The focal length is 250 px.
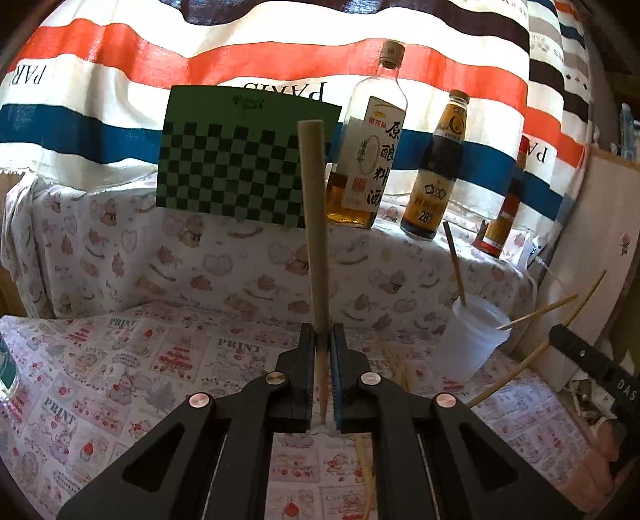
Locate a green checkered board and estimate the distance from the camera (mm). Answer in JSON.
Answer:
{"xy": [240, 168], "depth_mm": 214}

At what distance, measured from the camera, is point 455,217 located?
17.37 inches

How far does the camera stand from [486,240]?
38.3 centimetres

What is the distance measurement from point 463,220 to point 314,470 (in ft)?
1.681

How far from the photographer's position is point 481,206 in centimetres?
29.6

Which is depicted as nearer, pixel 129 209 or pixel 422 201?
pixel 129 209

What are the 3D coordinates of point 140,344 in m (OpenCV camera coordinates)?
(-0.203, 0.088, 0.216)

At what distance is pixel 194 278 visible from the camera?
0.276m

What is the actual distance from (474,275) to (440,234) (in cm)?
10.0

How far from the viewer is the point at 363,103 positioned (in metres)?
0.228

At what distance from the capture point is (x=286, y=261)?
0.283 meters

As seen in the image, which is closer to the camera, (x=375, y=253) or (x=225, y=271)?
(x=225, y=271)

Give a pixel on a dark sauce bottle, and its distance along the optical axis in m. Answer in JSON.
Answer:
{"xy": [436, 172], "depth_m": 0.301}

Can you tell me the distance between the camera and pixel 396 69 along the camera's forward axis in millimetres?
222

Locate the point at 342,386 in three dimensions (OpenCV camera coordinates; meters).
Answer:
(0.008, 0.040, 0.075)

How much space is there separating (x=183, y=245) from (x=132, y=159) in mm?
161

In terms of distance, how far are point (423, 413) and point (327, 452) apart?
0.541ft

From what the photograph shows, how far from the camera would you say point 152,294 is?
276 millimetres
